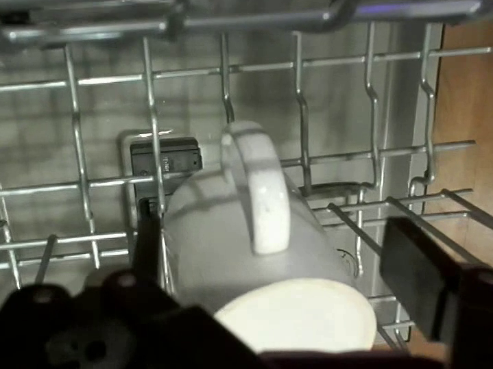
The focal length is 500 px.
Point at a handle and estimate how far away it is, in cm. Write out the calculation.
Location: (249, 158)
Opposite edges: (235, 122), (282, 251)
Size in the image = √((282 − 235)² + (251 − 122)²) = 137 px
Real size ≈ 5.9 cm
Distance = focal length × real size ÷ size in the image = 500 × 5.9 ÷ 137 = 21.5 cm
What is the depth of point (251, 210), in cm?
19.4
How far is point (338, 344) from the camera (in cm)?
21.0
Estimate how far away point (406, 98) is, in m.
0.67
